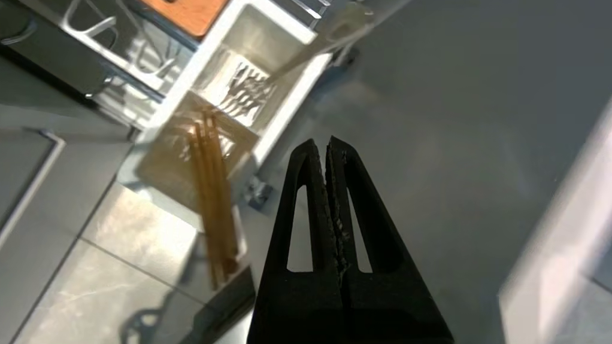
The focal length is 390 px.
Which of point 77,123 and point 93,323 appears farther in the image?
point 93,323

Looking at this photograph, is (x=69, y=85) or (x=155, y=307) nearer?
(x=69, y=85)

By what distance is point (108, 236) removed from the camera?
83.4 cm

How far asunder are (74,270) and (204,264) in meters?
0.281

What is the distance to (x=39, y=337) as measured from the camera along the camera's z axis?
0.822 metres

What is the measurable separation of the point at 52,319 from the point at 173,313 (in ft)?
0.854

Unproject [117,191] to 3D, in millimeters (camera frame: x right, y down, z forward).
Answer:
(-413, 44, 829)

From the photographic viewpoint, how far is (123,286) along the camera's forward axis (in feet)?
2.780

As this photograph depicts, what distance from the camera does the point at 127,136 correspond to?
730 mm

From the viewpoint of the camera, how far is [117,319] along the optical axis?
849 mm

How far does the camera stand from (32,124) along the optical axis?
0.374 meters

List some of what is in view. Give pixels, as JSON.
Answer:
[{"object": "wooden chopsticks", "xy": [214, 190]}, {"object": "spoon", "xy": [317, 42]}, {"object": "white plastic caddy", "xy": [288, 30]}]

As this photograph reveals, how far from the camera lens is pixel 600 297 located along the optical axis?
38.26 inches

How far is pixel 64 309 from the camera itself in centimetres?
82.6

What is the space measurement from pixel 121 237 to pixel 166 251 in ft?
0.332

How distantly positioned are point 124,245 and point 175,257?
0.114m

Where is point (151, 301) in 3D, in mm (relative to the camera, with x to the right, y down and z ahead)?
(-351, 294, 861)
